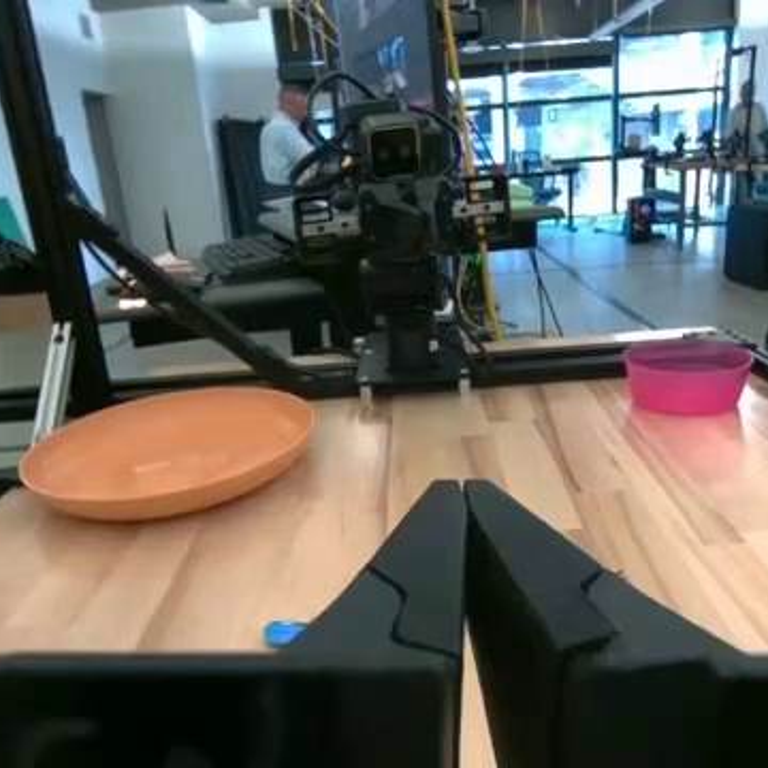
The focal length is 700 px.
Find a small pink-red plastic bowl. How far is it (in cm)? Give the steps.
Position in the image: (688, 372)
Edge pixels: (628, 377), (747, 377)
Size in the image = 747 - 628 = 119 px
Physical size ~ 10.6 cm
Distance = focal length * physical size / size in the image = 700 * 10.6 / 119 = 62.4 cm
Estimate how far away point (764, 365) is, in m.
0.72
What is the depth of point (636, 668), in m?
0.05
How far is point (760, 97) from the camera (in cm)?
517.0
